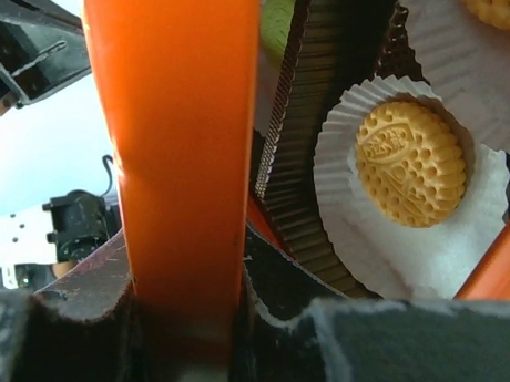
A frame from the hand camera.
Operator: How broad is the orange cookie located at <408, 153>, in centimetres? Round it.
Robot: About 7 cm
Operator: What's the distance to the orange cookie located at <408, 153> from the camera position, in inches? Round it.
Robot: About 11 in
